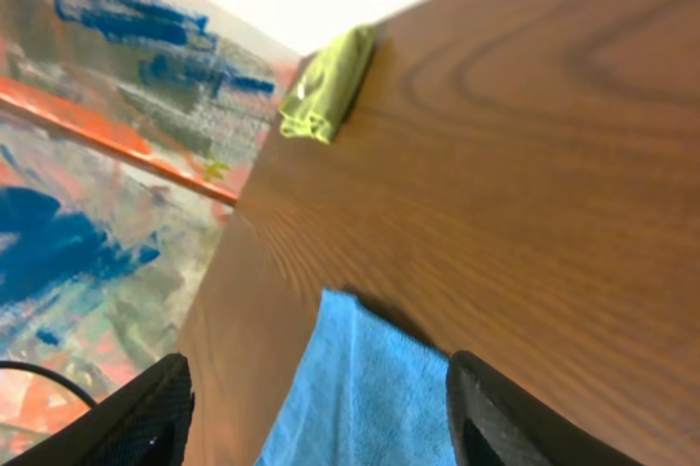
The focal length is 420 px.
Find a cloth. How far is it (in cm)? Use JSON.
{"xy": [315, 102], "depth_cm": 53.4}
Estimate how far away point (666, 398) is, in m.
0.148
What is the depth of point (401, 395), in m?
0.259
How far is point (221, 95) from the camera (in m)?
1.090
